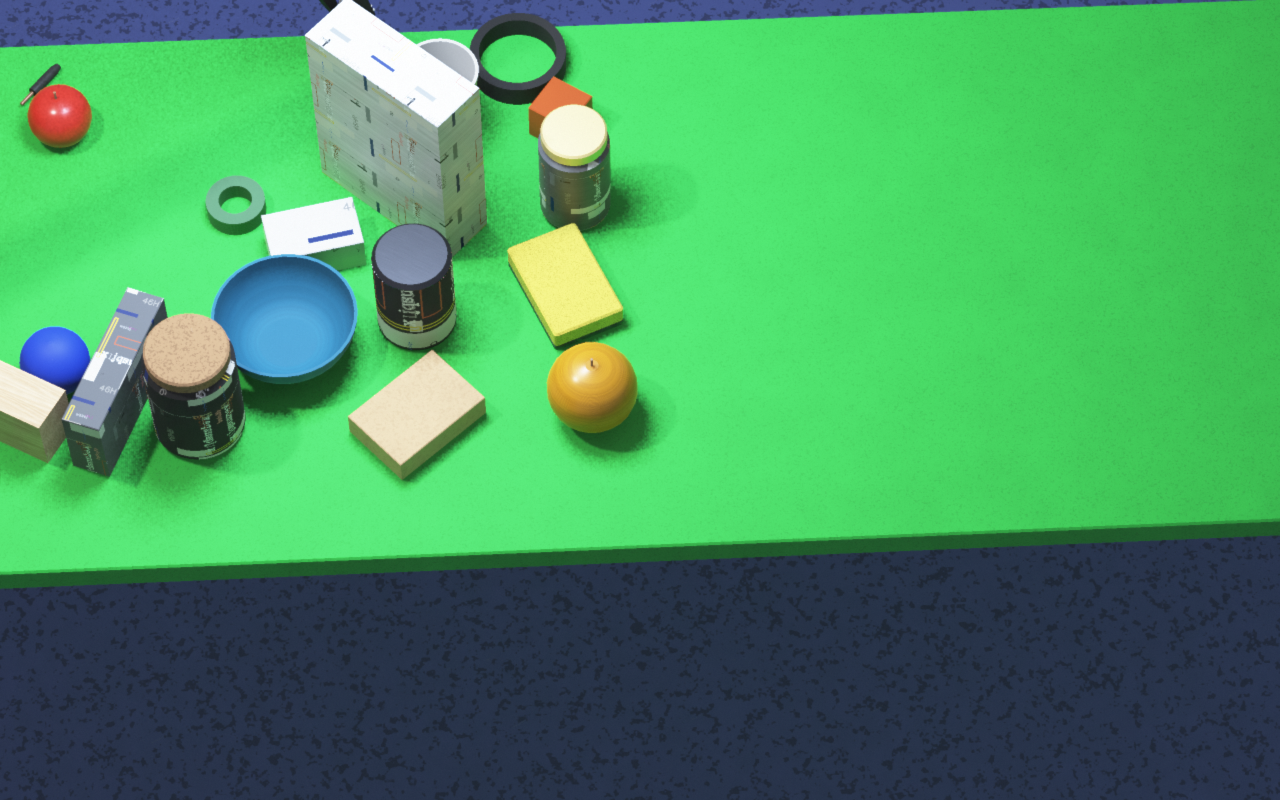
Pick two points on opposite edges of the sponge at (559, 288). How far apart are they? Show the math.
True size: about 7.6 cm
Opposite edges: (530, 305), (599, 267)
Apparent size = sqrt((599 - 530)^2 + (305 - 267)^2) = 79 px
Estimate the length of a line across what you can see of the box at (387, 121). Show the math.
True size: about 19.8 cm
Opposite edges: (309, 68), (484, 188)
Apparent size = sqrt((484 - 309)^2 + (188 - 68)^2) = 212 px
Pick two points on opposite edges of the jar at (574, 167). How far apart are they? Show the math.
True size: about 6.5 cm
Opposite edges: (539, 168), (609, 167)
Apparent size = sqrt((609 - 539)^2 + (168 - 167)^2) = 70 px
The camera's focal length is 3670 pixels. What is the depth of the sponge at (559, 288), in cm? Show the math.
Distance = focal length * true size / apparent size = 3670 * 7.6 / 79 = 353.1 cm
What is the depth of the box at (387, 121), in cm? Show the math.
Distance = focal length * true size / apparent size = 3670 * 19.8 / 212 = 342.8 cm
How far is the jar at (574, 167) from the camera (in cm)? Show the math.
Distance = focal length * true size / apparent size = 3670 * 6.5 / 70 = 340.8 cm
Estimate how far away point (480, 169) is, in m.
3.418
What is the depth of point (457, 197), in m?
3.412
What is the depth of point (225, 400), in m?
3.299
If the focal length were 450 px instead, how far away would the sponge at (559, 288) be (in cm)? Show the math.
Distance = focal length * true size / apparent size = 450 * 7.6 / 79 = 43.3 cm
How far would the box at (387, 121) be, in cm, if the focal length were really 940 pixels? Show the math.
Distance = focal length * true size / apparent size = 940 * 19.8 / 212 = 87.8 cm
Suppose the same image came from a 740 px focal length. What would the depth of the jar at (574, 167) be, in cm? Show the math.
Distance = focal length * true size / apparent size = 740 * 6.5 / 70 = 68.7 cm
